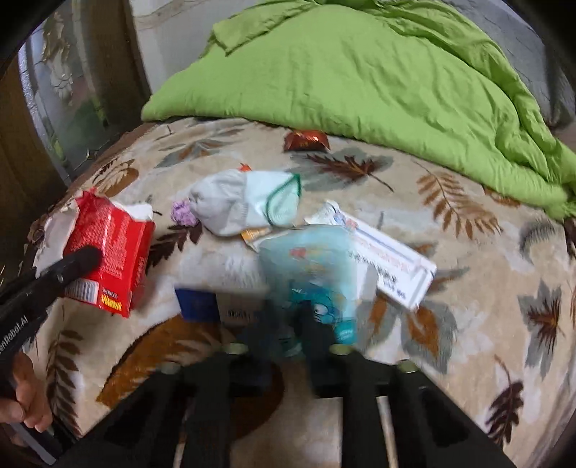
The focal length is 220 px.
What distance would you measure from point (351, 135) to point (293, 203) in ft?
0.760

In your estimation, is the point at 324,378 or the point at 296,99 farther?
the point at 296,99

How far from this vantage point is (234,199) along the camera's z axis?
0.554 ft

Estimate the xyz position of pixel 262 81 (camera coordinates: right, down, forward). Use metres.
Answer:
(-0.044, -0.335, 0.350)

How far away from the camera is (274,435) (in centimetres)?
10.5

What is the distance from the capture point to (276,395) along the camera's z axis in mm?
124

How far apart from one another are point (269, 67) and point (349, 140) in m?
0.234

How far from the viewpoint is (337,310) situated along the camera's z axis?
0.114 meters

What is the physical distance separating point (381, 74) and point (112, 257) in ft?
1.657

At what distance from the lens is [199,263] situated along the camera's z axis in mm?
200

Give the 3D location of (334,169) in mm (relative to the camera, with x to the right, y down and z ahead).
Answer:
(69, -108, 283)

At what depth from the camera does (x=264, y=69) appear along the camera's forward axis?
34.2 centimetres

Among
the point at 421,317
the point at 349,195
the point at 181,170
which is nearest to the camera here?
the point at 421,317

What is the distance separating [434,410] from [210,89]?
56.9 cm

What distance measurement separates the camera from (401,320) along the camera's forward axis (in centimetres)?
15.3

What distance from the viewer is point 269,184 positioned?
0.632ft

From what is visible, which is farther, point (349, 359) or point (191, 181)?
point (191, 181)

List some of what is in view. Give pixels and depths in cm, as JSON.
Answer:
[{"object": "purple foil ball", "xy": [183, 212], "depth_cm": 21.7}, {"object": "pale teal plastic packet", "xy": [309, 266], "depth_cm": 10.8}, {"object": "red-brown sweet wrapper", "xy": [306, 140], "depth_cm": 30.6}, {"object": "long white medicine box", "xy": [388, 259], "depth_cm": 17.1}, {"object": "grey sock", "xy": [234, 205], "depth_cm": 17.1}]
